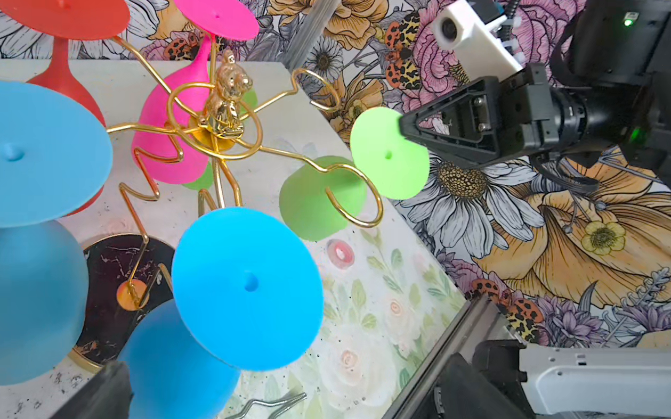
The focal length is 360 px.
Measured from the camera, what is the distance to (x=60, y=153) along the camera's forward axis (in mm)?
142

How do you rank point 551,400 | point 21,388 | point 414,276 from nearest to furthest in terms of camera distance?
point 21,388, point 551,400, point 414,276

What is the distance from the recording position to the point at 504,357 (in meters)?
0.52

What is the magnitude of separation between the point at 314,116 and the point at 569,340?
2.248 ft

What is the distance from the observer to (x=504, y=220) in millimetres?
806

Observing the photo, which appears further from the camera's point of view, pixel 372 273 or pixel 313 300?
pixel 372 273

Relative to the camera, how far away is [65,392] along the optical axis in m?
0.34

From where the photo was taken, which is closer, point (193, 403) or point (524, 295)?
point (193, 403)

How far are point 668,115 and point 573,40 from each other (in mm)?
88

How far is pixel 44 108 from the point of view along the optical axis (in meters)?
0.15

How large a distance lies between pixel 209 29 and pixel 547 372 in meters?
0.52

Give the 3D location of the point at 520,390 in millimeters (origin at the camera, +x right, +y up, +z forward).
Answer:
(224, -208, 503)

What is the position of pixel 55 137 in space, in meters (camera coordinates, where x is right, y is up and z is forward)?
(-0.127, 0.030, 0.145)

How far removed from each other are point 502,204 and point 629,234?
0.20m

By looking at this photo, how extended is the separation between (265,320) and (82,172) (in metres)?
0.10

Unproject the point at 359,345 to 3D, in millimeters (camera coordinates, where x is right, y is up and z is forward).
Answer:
(31, -193, 580)

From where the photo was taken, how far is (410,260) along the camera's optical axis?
775mm

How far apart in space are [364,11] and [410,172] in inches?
27.00

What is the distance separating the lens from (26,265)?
171mm

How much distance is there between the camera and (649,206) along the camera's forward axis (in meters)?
0.67

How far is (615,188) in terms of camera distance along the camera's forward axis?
27.15 inches

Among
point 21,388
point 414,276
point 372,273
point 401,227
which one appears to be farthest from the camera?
point 401,227
